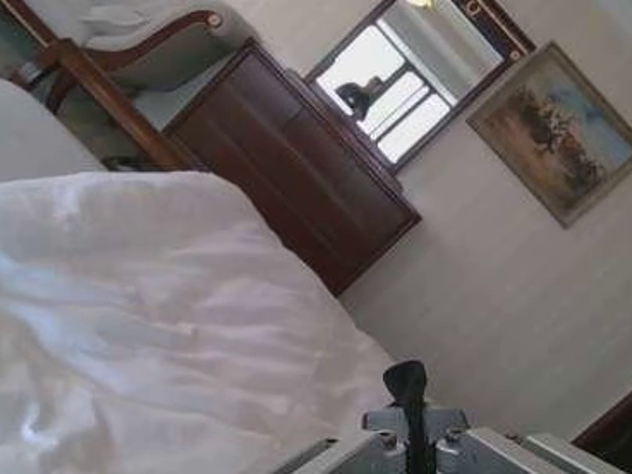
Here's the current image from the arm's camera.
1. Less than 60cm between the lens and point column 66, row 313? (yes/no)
no
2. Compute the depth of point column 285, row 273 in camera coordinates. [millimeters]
1497mm
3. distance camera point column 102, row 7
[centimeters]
307.2cm
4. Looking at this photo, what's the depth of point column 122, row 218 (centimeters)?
103.3cm
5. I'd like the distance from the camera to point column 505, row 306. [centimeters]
356.4cm
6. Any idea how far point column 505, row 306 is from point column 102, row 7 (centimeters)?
242.8cm
